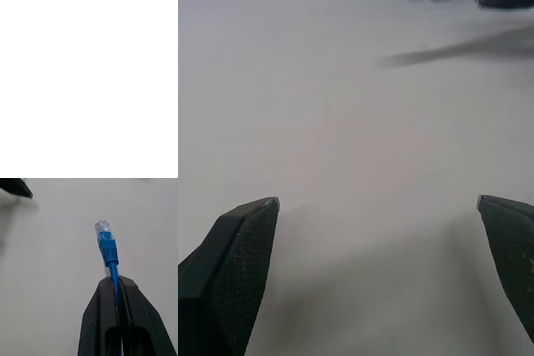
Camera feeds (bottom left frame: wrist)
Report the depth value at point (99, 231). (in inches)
Relative to the camera, point (99, 231) sits at a depth of 4.9 in.
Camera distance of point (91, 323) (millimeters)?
The distance from the camera to point (91, 323) is 62 mm.
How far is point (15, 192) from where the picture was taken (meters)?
From the viewpoint of this photo, point (15, 192) is 0.203 m away.
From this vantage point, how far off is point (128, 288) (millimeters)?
In camera coordinates, point (128, 288) has a depth of 74 mm.
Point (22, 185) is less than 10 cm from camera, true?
No
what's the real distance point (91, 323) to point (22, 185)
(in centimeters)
The vector from point (91, 323) to point (22, 185) has a length of 20.3 cm.
